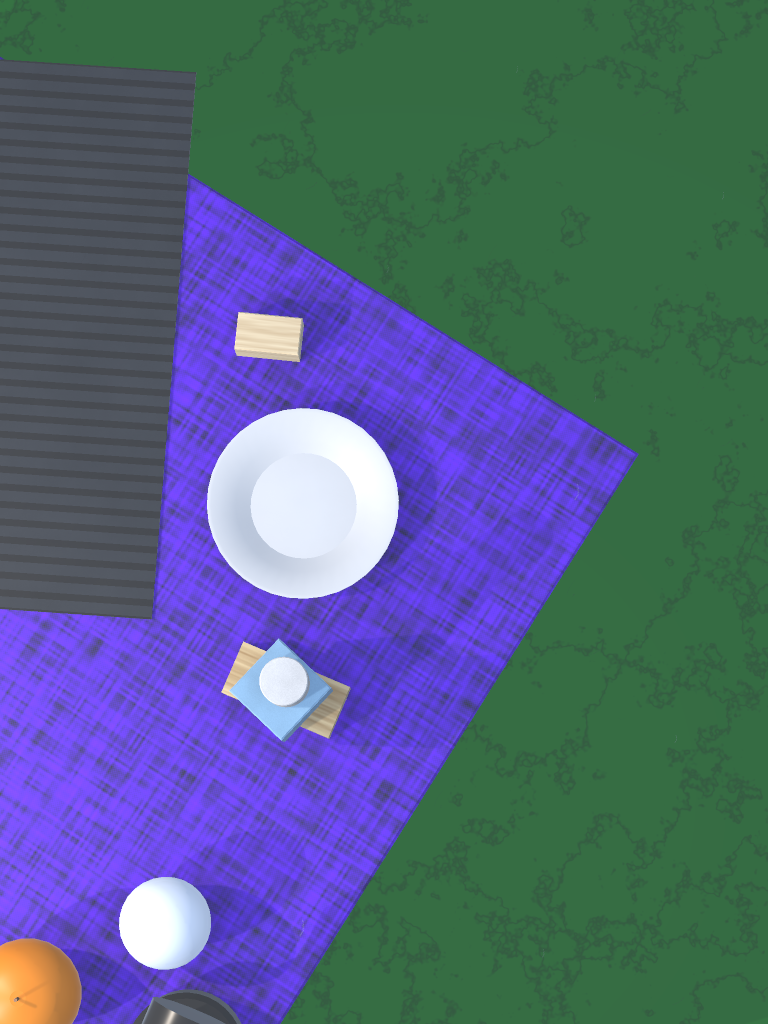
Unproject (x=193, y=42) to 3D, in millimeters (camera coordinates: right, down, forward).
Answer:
(-221, -545, 2669)

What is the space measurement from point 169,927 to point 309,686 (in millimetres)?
199

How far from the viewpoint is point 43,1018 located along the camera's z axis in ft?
5.37

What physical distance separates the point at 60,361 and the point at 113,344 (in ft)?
0.14

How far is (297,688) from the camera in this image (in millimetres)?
1615

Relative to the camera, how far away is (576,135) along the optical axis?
2.65 metres

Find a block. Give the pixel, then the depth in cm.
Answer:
(269, 336), 173.6 cm

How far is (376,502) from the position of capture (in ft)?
5.70

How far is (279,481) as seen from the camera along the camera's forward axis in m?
1.75

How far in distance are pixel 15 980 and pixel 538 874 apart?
3.331ft

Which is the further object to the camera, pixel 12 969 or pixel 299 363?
pixel 299 363

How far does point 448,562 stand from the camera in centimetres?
174.3

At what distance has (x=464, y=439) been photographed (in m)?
1.75

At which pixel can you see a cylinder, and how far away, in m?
(284, 681), 1.616 m

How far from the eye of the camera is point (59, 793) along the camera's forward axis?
5.656 feet

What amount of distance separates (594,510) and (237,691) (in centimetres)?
31.1

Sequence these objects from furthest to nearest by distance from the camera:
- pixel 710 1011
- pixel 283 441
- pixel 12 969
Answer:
pixel 710 1011
pixel 283 441
pixel 12 969

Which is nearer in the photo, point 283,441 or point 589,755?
point 283,441

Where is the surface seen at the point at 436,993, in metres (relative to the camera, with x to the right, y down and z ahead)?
(0.058, 0.531, 2.537)
